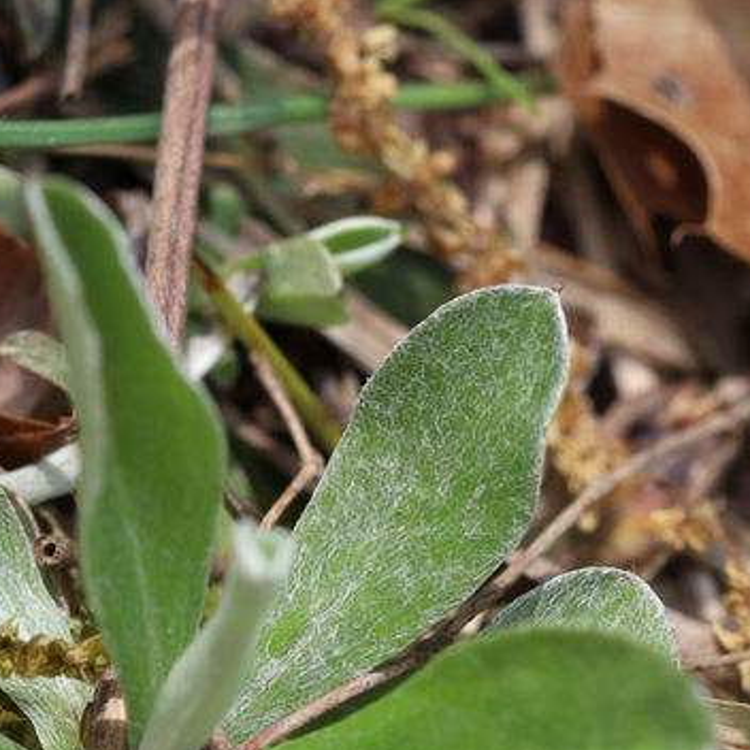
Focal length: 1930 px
The estimated depth of the green leaf near (x=131, y=446) from the camera is 9.7 cm.
